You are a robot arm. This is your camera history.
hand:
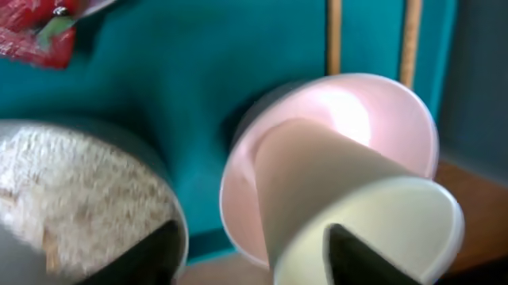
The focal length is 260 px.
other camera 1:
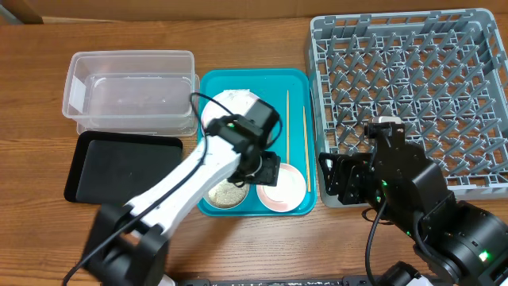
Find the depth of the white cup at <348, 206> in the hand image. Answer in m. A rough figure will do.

From the lens, the white cup at <348, 206> in the hand image is about 0.08 meters away.

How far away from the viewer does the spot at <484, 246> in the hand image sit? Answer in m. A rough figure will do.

By my estimate, the spot at <484, 246> in the hand image is 0.28 meters from the camera.

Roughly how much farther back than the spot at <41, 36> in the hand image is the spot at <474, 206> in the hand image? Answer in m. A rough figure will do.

The front-to-back separation from the spot at <41, 36> in the hand image back to the spot at <474, 206> in the hand image is 0.15 meters.

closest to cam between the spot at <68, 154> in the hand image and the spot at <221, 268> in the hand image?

From the camera's viewpoint, the closer of the spot at <68, 154> in the hand image and the spot at <221, 268> in the hand image is the spot at <68, 154> in the hand image.

